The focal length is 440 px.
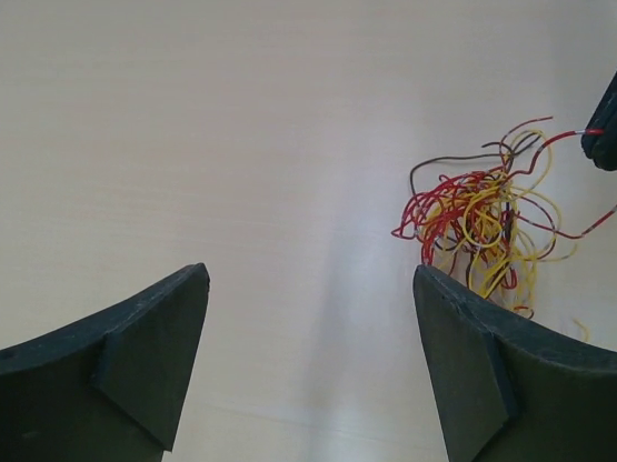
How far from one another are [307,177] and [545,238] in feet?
0.601

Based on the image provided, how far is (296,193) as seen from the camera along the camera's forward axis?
350 millimetres

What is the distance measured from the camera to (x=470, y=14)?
383mm

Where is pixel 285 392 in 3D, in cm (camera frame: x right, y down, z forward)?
(-1.6, 10.9, 29.5)

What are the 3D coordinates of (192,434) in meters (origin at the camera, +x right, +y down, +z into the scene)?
(-0.078, 0.138, 0.297)

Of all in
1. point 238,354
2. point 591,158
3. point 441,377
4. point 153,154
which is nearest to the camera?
point 441,377

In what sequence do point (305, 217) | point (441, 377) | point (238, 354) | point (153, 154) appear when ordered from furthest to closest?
point (153, 154) > point (305, 217) > point (238, 354) > point (441, 377)

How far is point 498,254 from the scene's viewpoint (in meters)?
0.283

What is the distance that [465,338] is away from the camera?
0.096m

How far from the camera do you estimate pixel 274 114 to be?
383mm

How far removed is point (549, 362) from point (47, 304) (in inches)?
15.11

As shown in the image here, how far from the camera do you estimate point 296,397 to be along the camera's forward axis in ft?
0.962

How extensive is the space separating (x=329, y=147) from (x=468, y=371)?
0.285m

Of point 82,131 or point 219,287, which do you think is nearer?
point 219,287

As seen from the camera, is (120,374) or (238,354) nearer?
(120,374)

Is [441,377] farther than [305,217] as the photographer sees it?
No

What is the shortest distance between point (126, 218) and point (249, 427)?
19.9 cm

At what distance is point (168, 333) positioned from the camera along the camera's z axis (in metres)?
0.116

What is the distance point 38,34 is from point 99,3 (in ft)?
0.245

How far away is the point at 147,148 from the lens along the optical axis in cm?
39.6

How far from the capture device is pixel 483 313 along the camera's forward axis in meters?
0.097

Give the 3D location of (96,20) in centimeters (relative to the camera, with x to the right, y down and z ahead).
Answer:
(-23.1, -22.9, 47.5)

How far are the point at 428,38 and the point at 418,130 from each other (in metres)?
0.098
